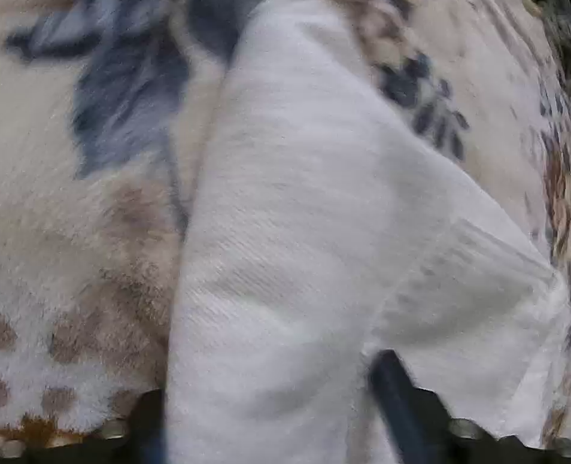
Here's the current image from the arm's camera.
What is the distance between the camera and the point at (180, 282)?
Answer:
10.0 centimeters.
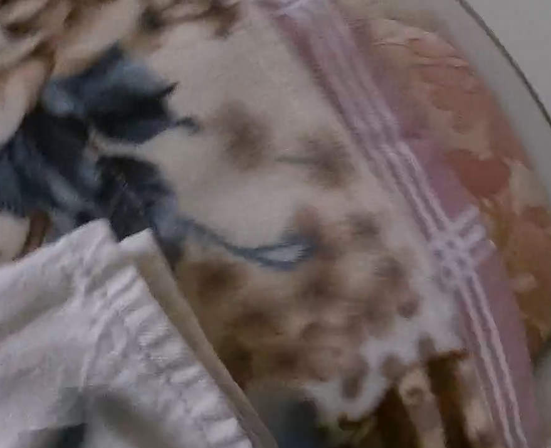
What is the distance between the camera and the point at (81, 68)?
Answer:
15.3 centimeters.
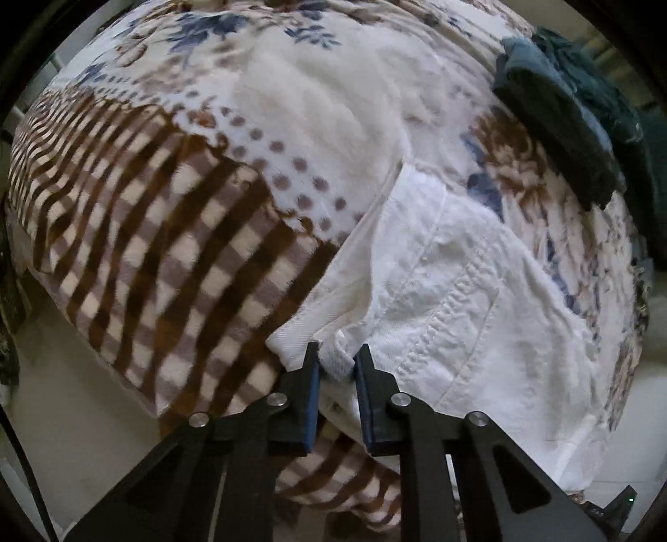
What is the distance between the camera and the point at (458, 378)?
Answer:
13.4 centimeters.
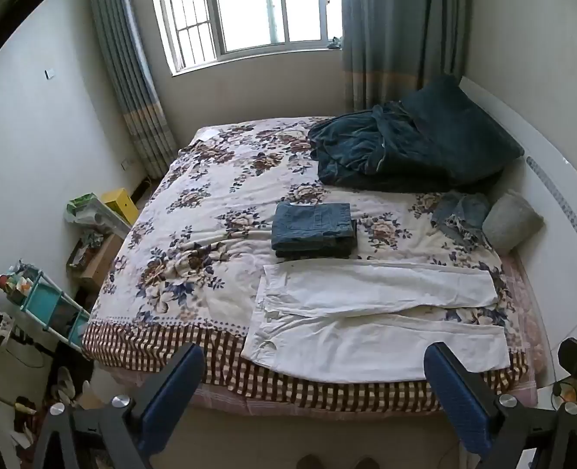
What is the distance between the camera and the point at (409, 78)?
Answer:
150.8 centimeters.
